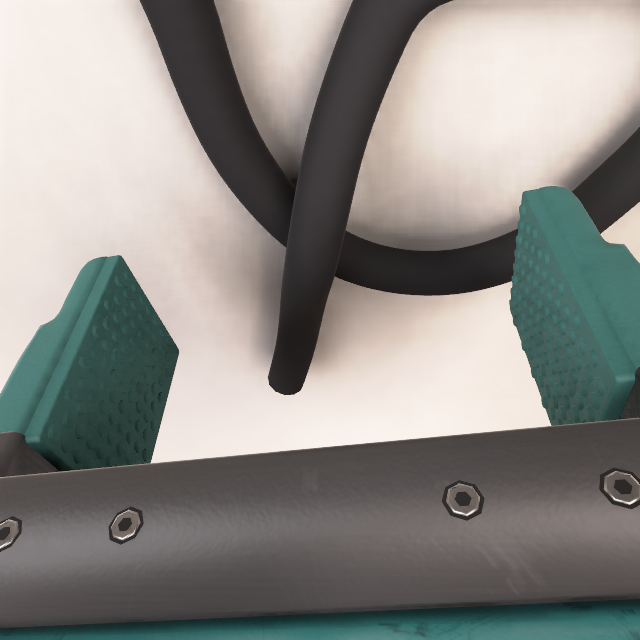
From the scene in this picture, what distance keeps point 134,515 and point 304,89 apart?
0.10 metres

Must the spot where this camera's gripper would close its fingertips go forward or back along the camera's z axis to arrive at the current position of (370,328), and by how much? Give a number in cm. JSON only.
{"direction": "forward", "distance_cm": 5.4}

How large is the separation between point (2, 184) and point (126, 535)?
0.398 ft

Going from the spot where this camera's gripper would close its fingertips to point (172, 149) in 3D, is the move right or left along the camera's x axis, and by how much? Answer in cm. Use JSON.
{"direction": "left", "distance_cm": 4.1}

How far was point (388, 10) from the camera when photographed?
0.321 feet

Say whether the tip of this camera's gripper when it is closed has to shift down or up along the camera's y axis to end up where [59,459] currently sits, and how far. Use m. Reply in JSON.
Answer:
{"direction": "down", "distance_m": 0.036}

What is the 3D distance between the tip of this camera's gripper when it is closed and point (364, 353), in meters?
0.07

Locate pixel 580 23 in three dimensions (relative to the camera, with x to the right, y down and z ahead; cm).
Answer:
(5.8, -6.6, 11.2)

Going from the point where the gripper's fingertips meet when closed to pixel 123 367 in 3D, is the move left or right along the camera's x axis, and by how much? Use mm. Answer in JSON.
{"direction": "left", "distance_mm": 47}

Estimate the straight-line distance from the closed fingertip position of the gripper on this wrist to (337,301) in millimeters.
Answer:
45

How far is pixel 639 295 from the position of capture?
8.4cm

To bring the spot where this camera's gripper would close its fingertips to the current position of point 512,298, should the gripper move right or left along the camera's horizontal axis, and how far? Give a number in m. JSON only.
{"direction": "right", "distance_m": 0.049}

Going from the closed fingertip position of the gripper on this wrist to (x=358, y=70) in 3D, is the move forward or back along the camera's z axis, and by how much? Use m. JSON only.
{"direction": "back", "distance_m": 0.026}

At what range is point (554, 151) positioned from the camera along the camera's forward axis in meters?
0.13

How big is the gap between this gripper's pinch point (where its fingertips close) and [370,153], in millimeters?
37

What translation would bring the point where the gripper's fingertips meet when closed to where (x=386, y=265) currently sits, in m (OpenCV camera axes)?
(0.018, -0.006, 0.017)

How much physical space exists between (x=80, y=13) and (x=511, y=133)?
0.11m

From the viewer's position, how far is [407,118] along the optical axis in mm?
128

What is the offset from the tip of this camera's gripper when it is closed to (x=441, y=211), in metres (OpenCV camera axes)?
(0.034, -0.022, 0.017)

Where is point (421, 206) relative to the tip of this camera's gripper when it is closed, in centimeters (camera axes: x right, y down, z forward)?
(2.8, -2.3, 1.6)
